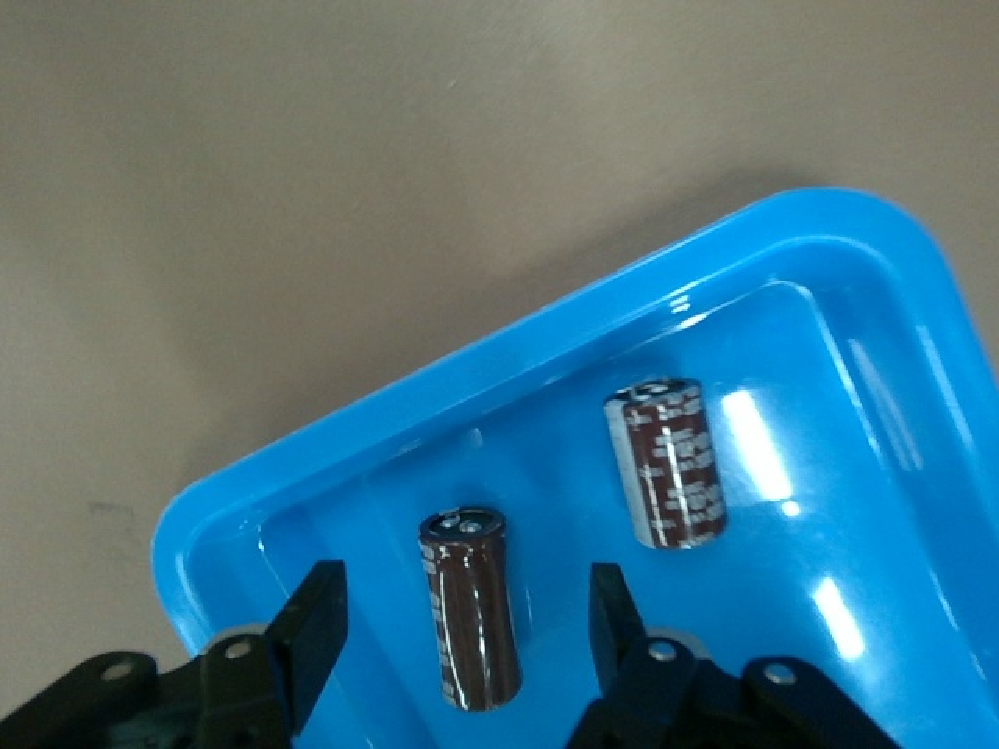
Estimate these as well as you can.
What is the longest measurement of the dark brown cylindrical capacitor at (462, 542)? A rough figure will do.
approx. 7cm
I want to know how far the dark brown cylindrical capacitor at (462, 542) is from the camera. A rough figure will do.
approx. 19cm
Does the dark brown cylindrical capacitor at (462, 542) measure wider than 4.8cm across?
nope
